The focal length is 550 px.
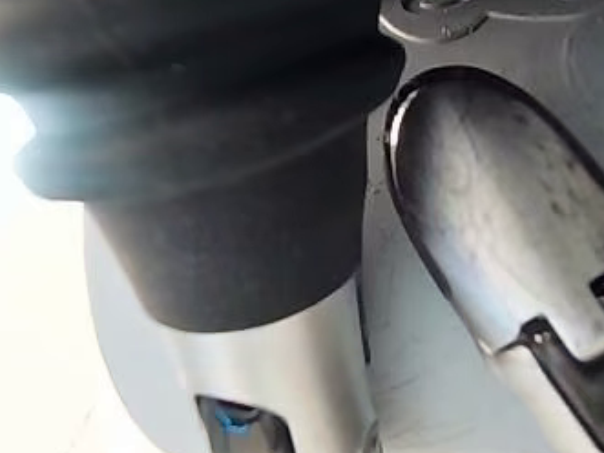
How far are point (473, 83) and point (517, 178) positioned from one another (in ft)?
0.04

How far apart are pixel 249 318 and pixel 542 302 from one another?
1.31 inches

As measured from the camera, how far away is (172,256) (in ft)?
0.21

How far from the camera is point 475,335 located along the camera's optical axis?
0.07 m

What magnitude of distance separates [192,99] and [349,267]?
0.082 feet

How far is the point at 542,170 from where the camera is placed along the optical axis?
6.1 cm

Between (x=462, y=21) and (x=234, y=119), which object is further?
(x=462, y=21)

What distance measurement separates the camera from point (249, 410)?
0.07m

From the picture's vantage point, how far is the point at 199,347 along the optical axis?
66 mm

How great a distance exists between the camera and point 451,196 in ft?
0.20

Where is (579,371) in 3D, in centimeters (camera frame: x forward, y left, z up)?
(6.2, -3.2, -1.7)

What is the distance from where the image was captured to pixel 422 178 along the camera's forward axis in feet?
0.21

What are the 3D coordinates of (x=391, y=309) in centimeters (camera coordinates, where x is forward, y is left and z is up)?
(7.4, -1.2, -1.1)

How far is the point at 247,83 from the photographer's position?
55mm

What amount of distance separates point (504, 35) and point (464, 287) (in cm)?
3.9

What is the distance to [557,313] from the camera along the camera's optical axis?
0.200ft

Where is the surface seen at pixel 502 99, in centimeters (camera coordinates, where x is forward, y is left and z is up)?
(6.4, -2.4, 1.5)

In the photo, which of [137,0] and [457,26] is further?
[457,26]

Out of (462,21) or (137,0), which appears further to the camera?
(462,21)

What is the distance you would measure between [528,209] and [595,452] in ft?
0.10

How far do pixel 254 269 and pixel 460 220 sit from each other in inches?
0.95
